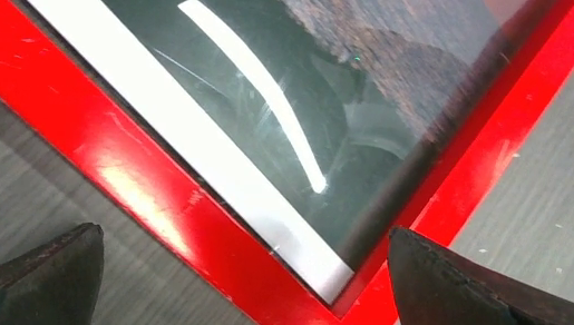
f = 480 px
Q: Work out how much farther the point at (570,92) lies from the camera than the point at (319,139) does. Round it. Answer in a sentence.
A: The point at (570,92) is farther by 8 centimetres.
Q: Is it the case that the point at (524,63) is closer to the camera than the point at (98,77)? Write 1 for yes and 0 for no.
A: 0
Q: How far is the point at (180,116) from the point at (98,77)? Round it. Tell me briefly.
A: About 3 centimetres apart.
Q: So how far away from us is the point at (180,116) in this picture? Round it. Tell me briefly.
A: Roughly 16 centimetres from the viewpoint.
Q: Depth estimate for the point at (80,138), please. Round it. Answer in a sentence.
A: It's about 14 centimetres away.
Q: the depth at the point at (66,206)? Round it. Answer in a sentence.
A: The point at (66,206) sits about 14 centimetres away.
